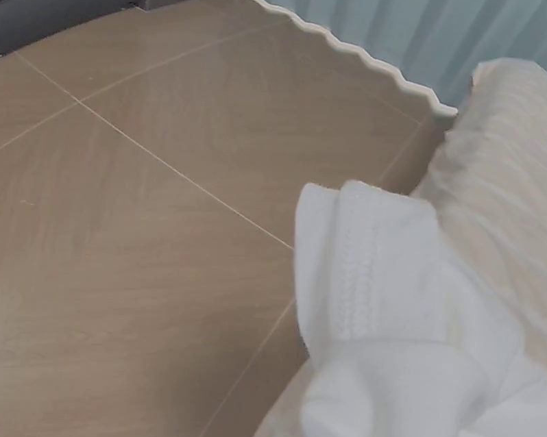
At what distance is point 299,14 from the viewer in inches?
62.48

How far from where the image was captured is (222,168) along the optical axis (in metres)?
0.910

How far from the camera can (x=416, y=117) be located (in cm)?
127.8

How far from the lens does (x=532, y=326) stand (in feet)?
0.840

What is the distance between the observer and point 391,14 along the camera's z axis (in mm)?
1329

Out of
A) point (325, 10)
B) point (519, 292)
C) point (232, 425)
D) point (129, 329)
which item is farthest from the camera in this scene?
point (325, 10)

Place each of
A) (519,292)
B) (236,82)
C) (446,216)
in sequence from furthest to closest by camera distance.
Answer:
(236,82)
(446,216)
(519,292)

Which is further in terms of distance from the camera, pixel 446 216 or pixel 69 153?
pixel 69 153

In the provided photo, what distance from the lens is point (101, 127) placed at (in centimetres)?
92.8

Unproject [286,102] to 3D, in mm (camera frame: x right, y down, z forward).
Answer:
(33, -376, 1147)

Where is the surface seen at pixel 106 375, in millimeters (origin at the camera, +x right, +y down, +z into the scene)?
(-293, 254, 570)

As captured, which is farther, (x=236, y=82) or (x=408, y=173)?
(x=236, y=82)

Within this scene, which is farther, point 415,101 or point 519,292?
point 415,101

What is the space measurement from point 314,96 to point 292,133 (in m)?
0.250

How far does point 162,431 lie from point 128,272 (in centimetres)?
29.9

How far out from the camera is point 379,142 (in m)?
1.119

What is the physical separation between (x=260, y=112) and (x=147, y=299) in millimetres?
655

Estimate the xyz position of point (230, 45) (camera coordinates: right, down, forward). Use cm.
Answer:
(-18.6, -64.8, 131.4)

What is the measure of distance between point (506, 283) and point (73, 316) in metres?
0.688

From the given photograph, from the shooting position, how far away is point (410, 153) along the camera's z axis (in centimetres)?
111.8

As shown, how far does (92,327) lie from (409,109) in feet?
4.144

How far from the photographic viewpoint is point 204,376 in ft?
1.958

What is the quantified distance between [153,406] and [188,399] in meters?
0.058
